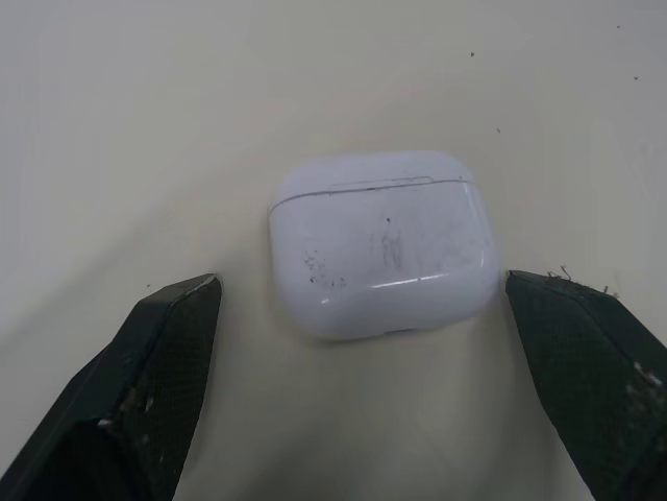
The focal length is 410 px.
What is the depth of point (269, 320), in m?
0.10
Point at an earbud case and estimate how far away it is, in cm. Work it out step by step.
Position in the image: (381, 243)
Endpoints: (272, 257), (492, 229)
Size in pixels = √((492 − 272)² + (257 − 229)²) = 222 px
Physical size ≈ 5.0 cm
Depth = focal length × physical size ÷ size in pixels = 410 × 5.0 ÷ 222 = 9.2 cm
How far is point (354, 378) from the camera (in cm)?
9.6
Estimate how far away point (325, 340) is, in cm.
9.8
